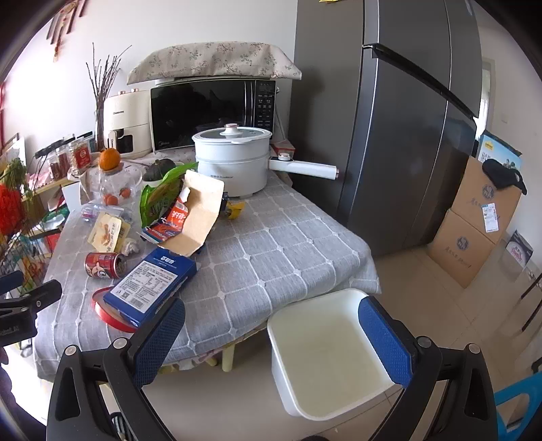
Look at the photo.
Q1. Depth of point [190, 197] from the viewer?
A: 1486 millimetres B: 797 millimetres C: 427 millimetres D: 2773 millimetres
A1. C

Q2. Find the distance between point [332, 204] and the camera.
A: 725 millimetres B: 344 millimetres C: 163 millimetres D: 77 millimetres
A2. A

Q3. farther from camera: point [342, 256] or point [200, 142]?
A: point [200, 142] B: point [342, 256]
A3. A

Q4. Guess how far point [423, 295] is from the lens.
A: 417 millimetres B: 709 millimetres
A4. B

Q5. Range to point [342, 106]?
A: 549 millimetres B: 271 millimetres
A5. A

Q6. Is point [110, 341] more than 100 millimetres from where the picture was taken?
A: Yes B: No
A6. A

